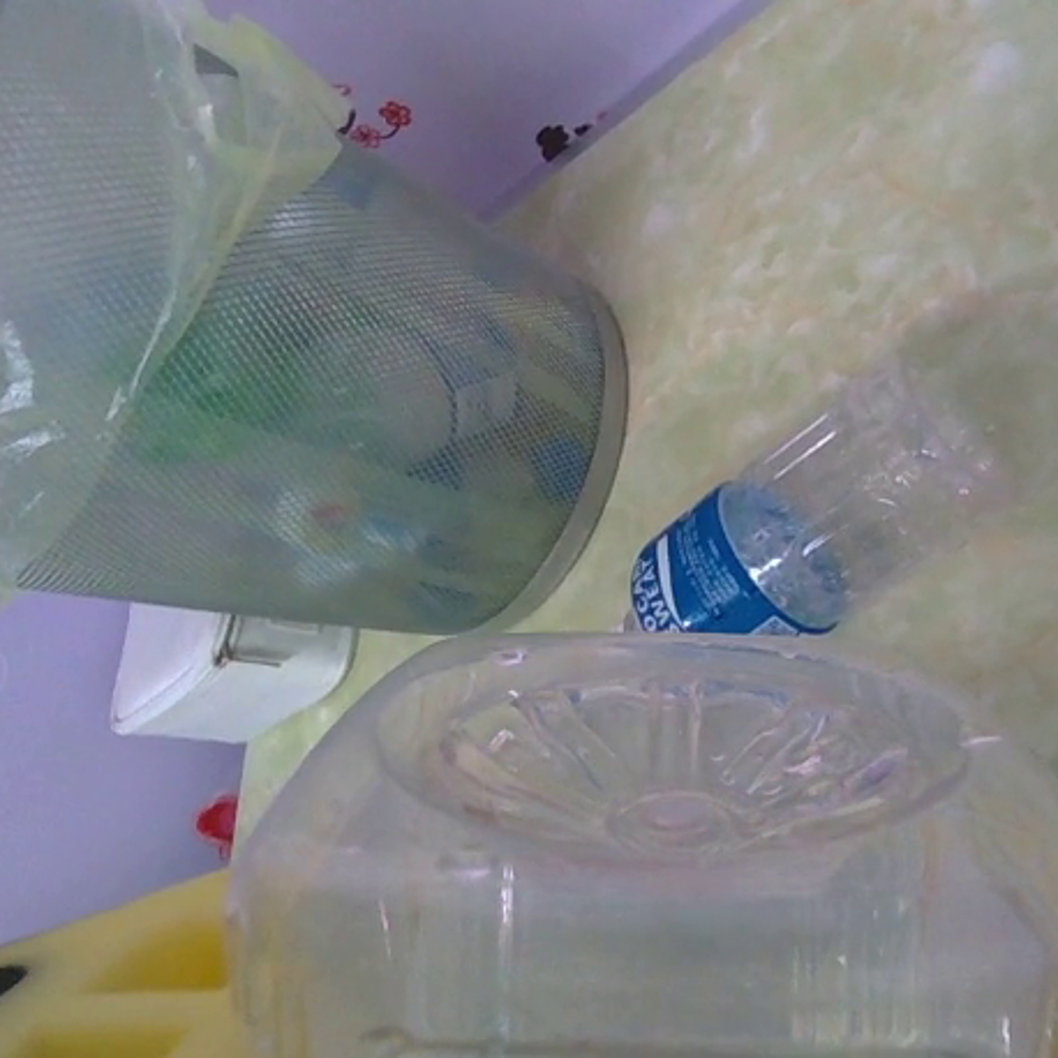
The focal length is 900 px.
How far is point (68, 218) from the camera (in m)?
0.256
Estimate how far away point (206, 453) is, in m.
0.319
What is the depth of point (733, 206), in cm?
42.8
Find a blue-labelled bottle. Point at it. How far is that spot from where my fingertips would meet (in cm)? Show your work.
Where the fingertips would meet: at (665, 857), depth ~ 9.3 cm
Blue-labelled bottle: at (881, 486), depth ~ 26.8 cm
Ahead = object depth - fingertip depth = 26.8 - 9.3 = 17.5 cm
Right of the fingertips ~ 6.7 cm
Down from the fingertips ~ -4.2 cm
Distance = sqrt(ahead**2 + right**2 + down**2) = sqrt(17.5**2 + 6.7**2 + (-4.2)**2) = 19.2 cm
